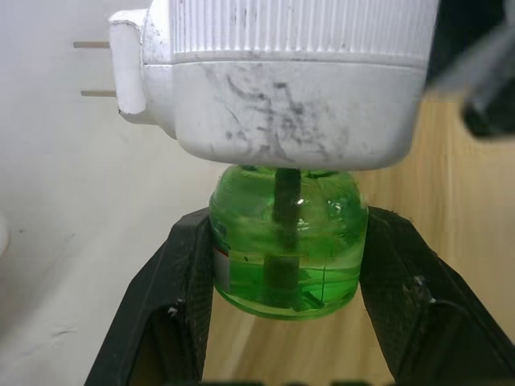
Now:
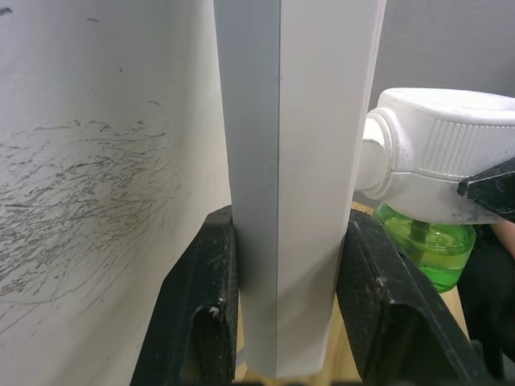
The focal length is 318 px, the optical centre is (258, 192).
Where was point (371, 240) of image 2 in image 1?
on the gripper
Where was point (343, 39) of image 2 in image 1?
out of view
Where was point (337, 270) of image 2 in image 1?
on the gripper
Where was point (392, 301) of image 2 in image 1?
on the gripper
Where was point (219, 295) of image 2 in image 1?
on the gripper
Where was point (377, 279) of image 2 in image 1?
on the gripper
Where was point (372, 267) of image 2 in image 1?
on the gripper
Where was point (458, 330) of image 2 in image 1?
on the gripper
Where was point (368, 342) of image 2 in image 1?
on the gripper
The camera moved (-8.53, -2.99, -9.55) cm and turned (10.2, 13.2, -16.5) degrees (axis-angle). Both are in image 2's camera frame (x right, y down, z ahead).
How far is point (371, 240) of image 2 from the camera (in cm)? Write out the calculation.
Same point in image 1: it moves with the camera, so can't triangulate
Estimated depth ≈ 7.1 cm
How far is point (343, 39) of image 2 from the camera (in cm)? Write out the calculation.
Same point in image 1: out of view, so can't triangulate
Estimated depth ≈ 5.7 cm
